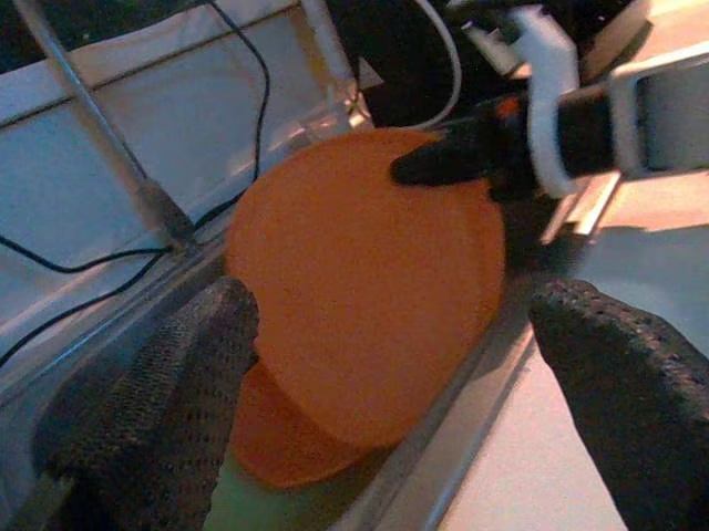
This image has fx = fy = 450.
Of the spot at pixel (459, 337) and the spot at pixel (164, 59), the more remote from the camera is the spot at pixel (164, 59).
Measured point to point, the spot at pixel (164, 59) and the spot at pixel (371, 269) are 40.9 cm apart.
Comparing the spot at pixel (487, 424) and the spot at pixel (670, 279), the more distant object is the spot at pixel (670, 279).
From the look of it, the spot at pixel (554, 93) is 23.5 cm from the camera.
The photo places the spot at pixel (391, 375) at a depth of 30.3 cm.
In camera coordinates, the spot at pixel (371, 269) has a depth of 32.4 cm.
